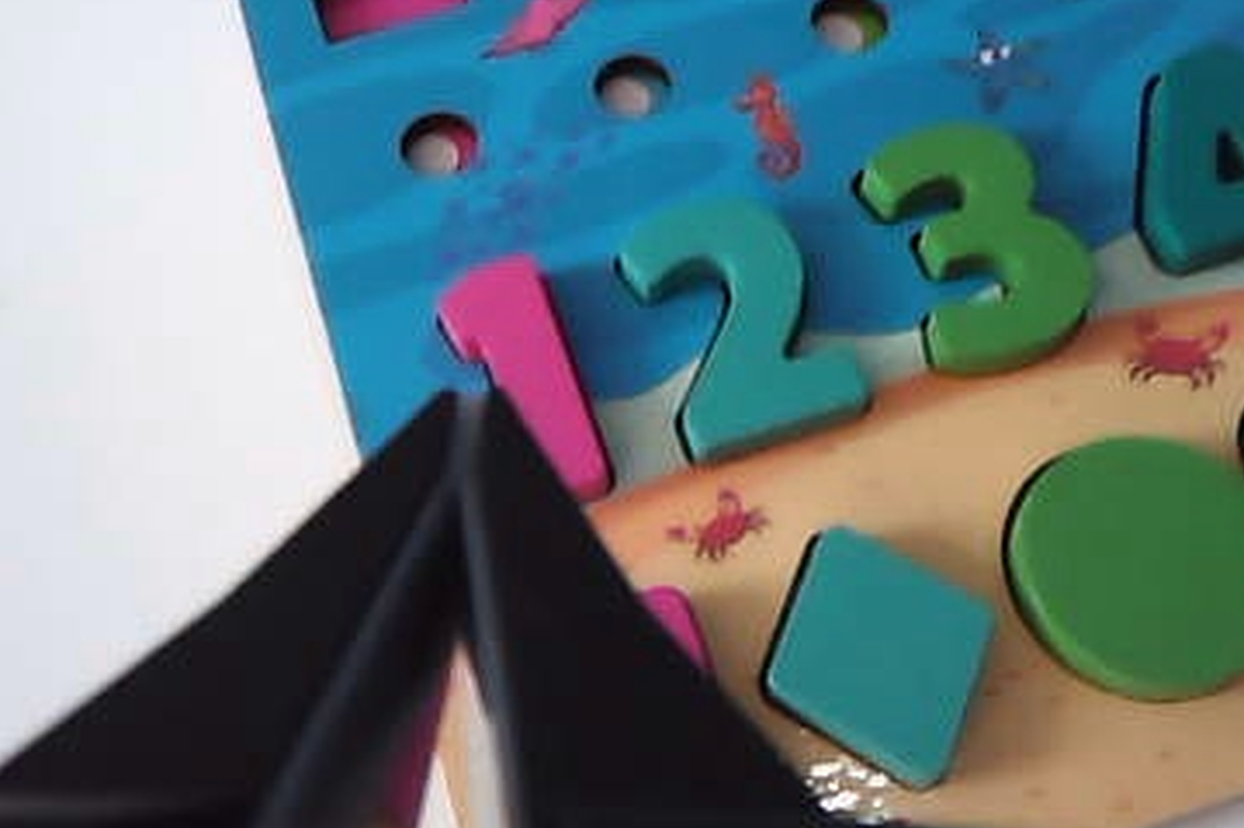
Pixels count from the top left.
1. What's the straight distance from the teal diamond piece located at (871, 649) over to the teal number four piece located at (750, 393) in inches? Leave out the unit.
1.5
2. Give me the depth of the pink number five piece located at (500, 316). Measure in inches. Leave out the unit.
9.1
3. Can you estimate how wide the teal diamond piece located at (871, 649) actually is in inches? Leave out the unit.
1.0
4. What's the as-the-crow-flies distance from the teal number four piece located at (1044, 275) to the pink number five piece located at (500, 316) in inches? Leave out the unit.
3.1
